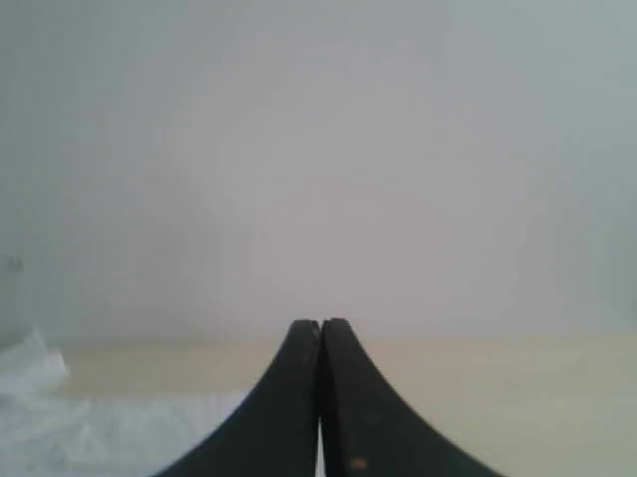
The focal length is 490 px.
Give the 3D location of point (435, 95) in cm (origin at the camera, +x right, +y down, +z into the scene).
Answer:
(15.0, -15.6, 62.2)

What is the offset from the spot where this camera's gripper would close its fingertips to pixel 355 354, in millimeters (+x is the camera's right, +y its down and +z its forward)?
(6, -7, -23)

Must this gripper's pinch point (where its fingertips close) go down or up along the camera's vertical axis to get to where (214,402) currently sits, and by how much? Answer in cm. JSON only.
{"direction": "down", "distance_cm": 17.2}

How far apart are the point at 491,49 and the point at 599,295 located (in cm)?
37.9

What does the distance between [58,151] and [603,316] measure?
2.588ft

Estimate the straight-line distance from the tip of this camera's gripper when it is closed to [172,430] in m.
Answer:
0.45

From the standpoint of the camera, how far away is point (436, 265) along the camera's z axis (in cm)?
69.2

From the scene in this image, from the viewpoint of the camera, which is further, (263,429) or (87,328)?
(87,328)

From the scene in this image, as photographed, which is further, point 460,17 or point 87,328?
point 87,328

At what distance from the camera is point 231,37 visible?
0.61 meters

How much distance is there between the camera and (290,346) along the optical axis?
0.10m

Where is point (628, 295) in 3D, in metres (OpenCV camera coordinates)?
(0.439, 0.108, 0.698)

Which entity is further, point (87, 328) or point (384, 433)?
point (87, 328)

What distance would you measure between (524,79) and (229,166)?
392 mm

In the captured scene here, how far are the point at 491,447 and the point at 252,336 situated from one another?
0.37m

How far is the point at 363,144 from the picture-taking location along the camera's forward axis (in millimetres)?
645

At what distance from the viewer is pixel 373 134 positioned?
2.100 feet

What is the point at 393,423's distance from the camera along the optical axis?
7.3 centimetres

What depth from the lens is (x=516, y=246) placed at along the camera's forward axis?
0.68 metres

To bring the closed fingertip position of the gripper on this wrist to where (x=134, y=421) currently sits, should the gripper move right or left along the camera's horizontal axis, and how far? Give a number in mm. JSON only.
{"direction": "left", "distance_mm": 193}

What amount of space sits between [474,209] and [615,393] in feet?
0.88

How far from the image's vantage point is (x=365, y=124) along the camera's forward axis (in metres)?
0.64

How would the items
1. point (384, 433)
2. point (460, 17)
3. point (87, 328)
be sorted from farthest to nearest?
point (87, 328) → point (460, 17) → point (384, 433)

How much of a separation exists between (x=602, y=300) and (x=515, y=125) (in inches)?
11.33

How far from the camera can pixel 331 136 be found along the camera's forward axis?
2.109 feet

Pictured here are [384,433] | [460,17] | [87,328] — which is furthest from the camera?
[87,328]

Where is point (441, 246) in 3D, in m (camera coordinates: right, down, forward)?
(0.174, 0.039, 0.684)
